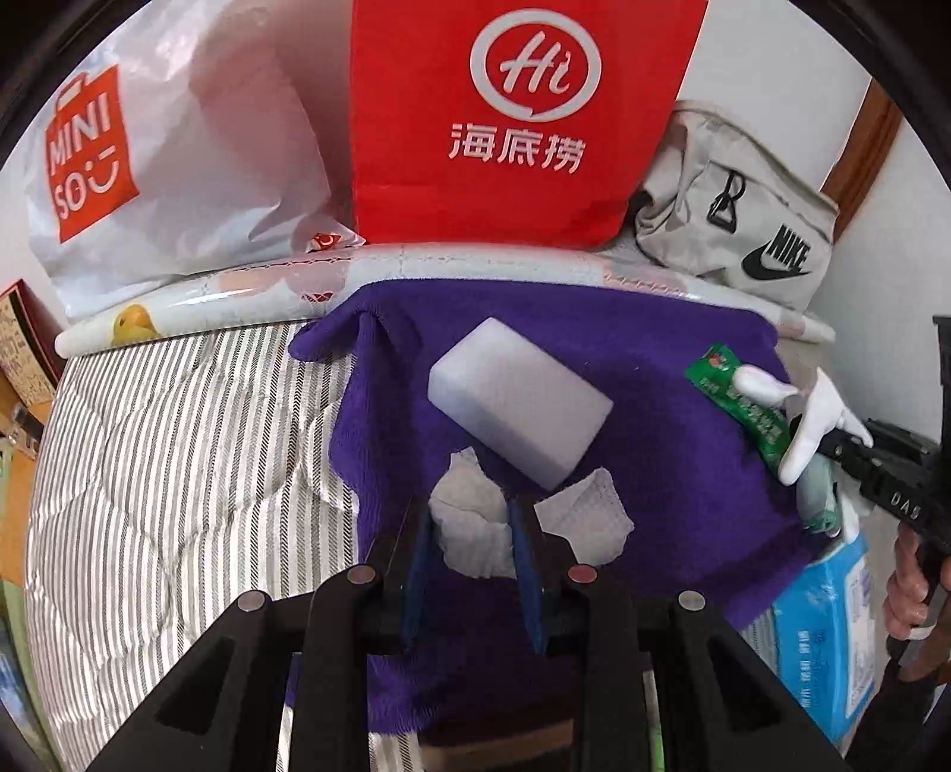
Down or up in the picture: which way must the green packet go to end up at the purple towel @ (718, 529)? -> down
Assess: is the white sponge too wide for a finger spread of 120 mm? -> No.
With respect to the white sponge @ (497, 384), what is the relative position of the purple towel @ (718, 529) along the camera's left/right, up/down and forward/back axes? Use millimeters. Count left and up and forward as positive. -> [-140, -85, +9]
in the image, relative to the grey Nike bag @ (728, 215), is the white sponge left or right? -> left
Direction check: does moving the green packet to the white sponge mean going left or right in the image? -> left
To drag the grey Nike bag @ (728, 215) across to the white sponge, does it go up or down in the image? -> down
